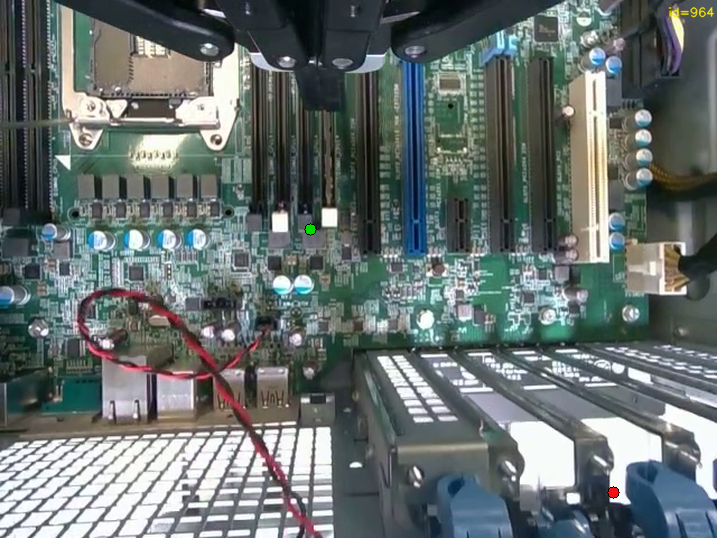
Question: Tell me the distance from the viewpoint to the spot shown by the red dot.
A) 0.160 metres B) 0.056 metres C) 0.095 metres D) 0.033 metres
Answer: C)

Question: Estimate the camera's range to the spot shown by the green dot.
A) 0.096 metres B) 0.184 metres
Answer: B)

